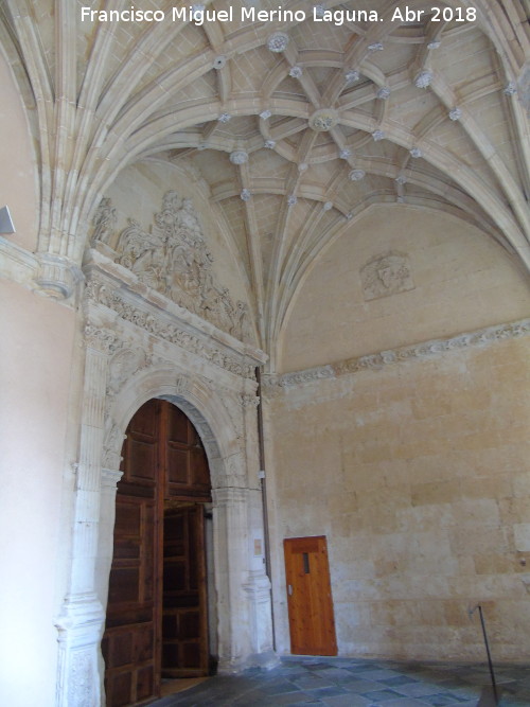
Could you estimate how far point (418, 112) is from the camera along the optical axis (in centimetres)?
897

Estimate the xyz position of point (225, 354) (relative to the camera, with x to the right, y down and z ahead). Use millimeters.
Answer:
(-706, 19, 9695)

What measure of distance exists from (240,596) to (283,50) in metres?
8.18

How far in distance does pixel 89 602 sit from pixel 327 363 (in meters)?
6.16

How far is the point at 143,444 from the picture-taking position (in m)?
7.87

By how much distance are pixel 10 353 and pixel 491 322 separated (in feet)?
24.2

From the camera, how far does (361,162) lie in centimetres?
1009

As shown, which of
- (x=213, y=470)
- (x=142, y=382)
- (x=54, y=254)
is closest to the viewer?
(x=54, y=254)

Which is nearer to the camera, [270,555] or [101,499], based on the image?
[101,499]

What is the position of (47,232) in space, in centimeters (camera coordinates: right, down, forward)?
(-248, -138, 622)

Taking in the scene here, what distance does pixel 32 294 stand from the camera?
19.6ft

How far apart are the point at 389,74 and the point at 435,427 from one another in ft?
18.6

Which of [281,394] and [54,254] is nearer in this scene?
[54,254]

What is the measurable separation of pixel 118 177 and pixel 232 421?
14.4 feet

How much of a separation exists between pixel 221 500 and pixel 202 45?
6810 mm

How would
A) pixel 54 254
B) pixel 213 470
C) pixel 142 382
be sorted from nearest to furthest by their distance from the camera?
pixel 54 254 < pixel 142 382 < pixel 213 470

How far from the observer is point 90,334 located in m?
6.71

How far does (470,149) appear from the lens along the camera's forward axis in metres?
9.11

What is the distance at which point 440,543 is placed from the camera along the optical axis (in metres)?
8.55

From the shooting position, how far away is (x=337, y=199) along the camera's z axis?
10.8 m

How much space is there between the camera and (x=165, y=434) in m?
8.32

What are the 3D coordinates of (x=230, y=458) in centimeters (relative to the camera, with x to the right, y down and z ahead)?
(-58, 178, 925)

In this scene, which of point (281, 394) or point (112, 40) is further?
point (281, 394)
